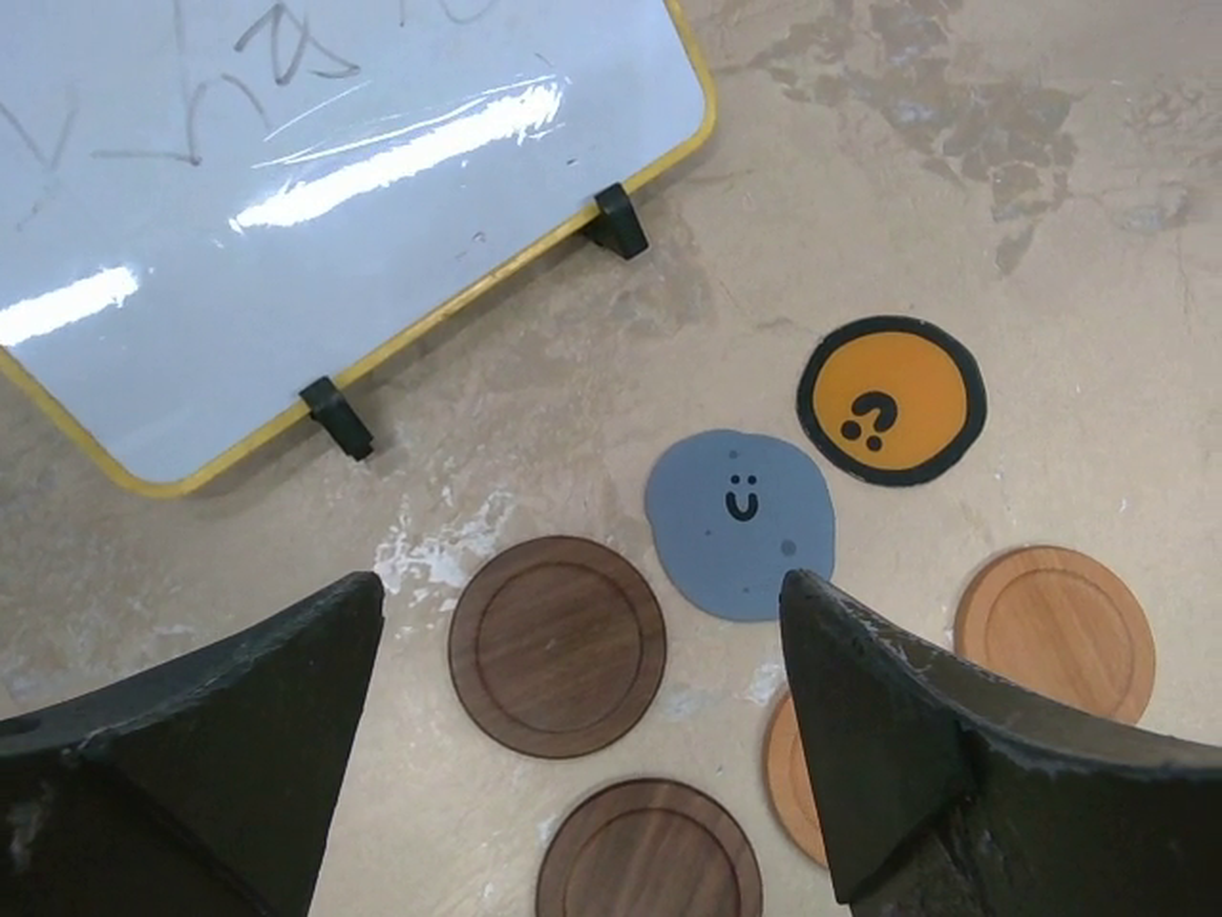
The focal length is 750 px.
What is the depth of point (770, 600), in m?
0.32
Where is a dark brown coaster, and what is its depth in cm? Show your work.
Location: (558, 631)
Opposite edges: (557, 537), (557, 757)
Size in the image = 757 - 537 = 220 px
Actual size ≈ 8.9 cm
Distance = focal length · actual size / size in the image = 750 · 8.9 / 220 = 30.3 cm
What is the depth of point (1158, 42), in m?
0.41
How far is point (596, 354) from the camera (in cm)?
34.2
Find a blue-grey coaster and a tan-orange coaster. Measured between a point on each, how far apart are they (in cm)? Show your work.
Blue-grey coaster: at (739, 514), depth ≈ 32.9 cm
Tan-orange coaster: at (1051, 619), depth ≈ 32.7 cm
Difference in the image plane ≈ 14.6 cm
Depth difference = 32.9 - 32.7 = 0.2 cm
Total distance = √(difference in the image plane² + depth difference²) = √(14.6² + 0.2²) = 14.6 cm
